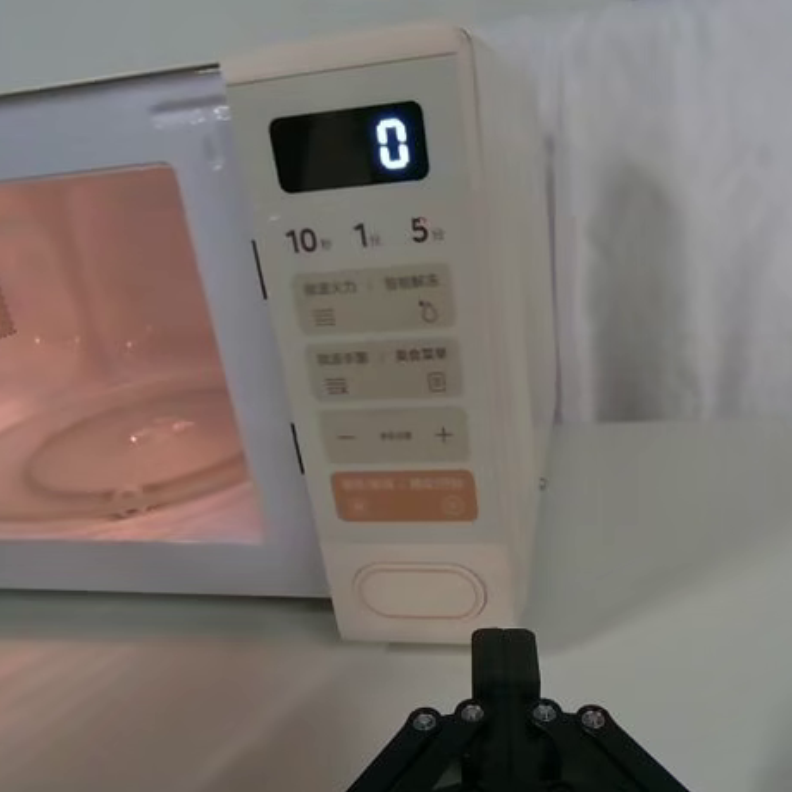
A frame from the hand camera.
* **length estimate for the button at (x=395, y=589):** 2 inches
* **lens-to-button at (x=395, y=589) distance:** 11 inches
